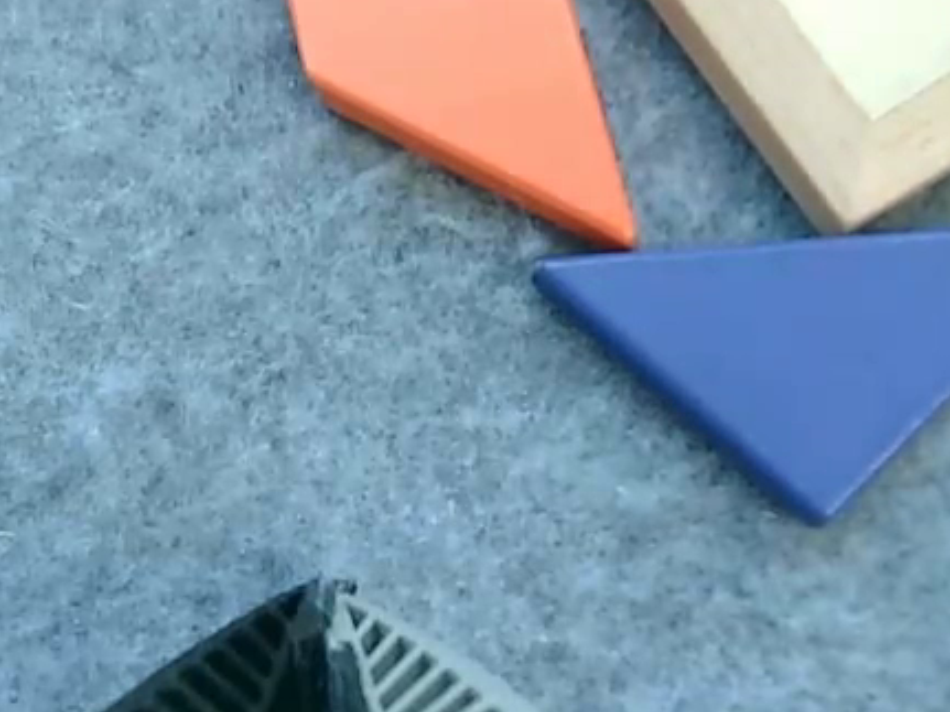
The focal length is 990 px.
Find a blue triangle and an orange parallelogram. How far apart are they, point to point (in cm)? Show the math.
Blue triangle: at (812, 351), depth ≈ 12.0 cm
Orange parallelogram: at (435, 42), depth ≈ 13.1 cm
Offset across the image ≈ 6.1 cm
Depth offset = 13.1 - 12.0 = 1.1 cm
Total distance = sqrt(offset across the image^2 + depth offset^2) = sqrt(6.1^2 + 1.1^2) = 6.2 cm
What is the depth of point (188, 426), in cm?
14.2
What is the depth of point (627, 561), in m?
0.13
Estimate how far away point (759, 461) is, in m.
0.12
